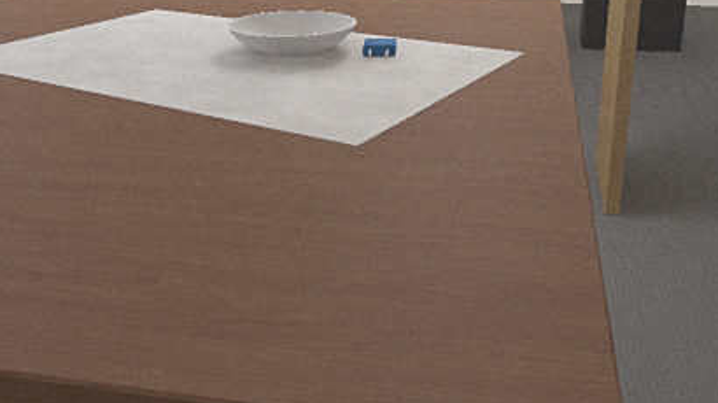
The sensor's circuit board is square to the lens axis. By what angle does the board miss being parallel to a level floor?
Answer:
66 deg.
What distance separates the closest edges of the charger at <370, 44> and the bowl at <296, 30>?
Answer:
1.9 cm.
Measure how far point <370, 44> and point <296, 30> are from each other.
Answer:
13.4 cm.
